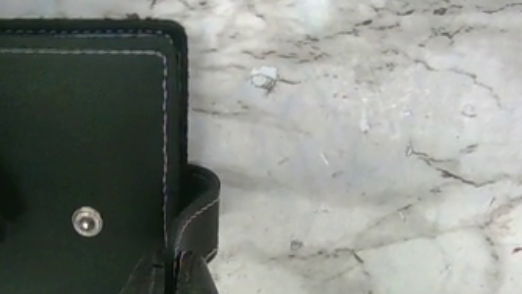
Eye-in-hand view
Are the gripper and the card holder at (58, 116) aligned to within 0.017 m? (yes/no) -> No
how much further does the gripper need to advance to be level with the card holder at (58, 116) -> 0.037 m
